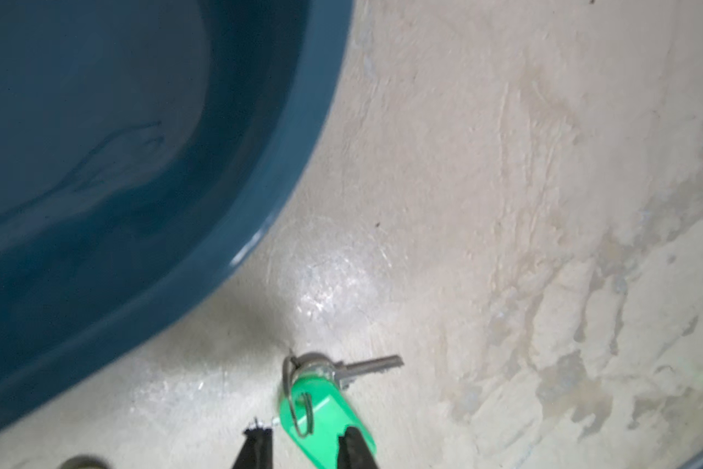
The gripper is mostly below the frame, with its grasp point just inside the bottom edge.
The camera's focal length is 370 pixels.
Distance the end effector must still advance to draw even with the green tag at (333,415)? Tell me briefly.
Roughly 2.1 centimetres ahead of the tips.
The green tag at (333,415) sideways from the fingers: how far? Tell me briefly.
About 0.8 centimetres to the right, I think.
